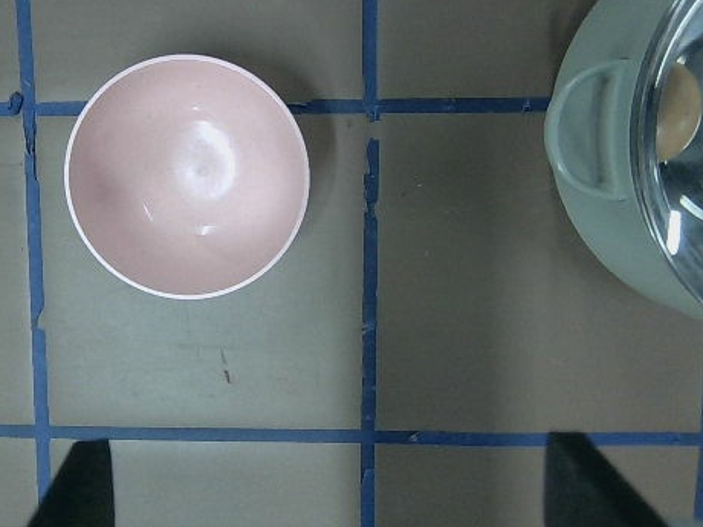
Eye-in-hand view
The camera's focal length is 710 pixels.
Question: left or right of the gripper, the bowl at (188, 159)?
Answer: left

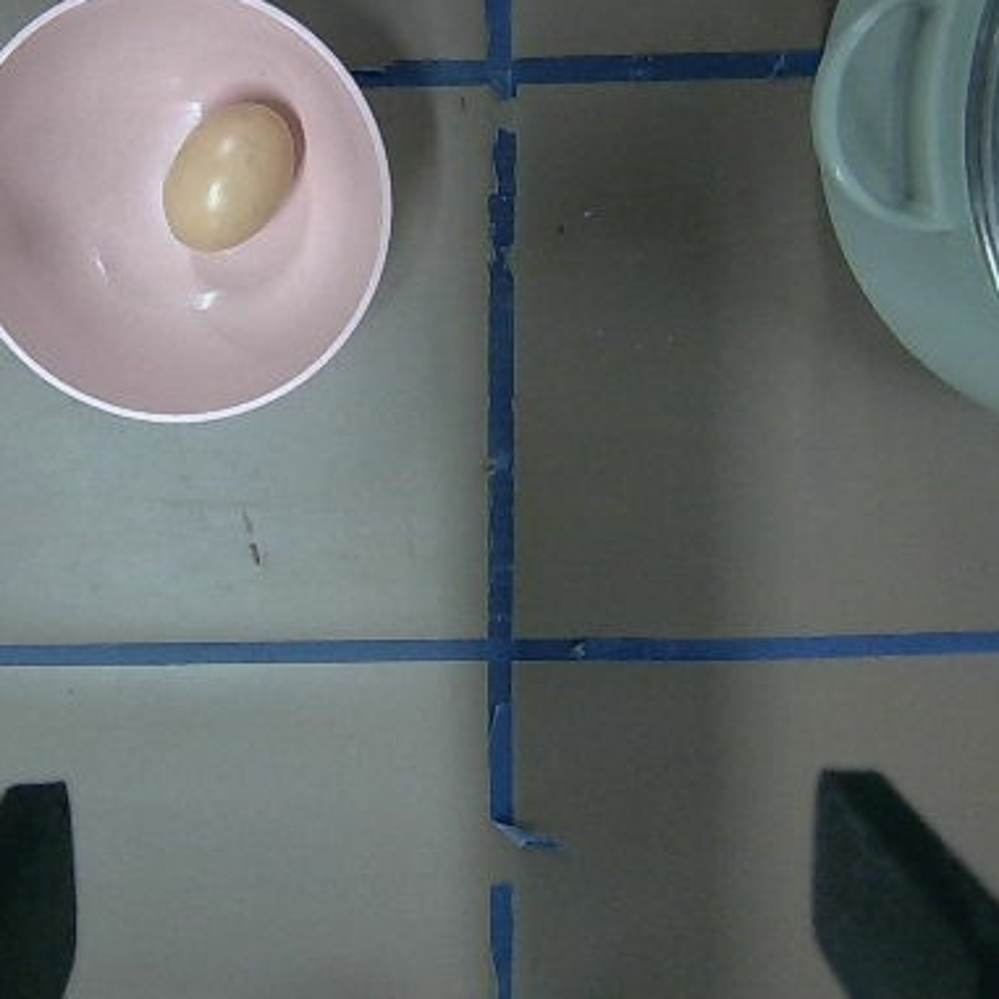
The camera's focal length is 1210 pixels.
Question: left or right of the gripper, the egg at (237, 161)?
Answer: left

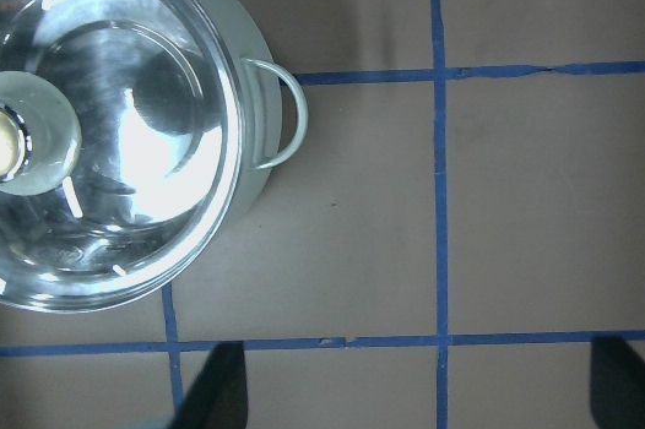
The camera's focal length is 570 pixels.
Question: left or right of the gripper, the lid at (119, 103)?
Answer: left

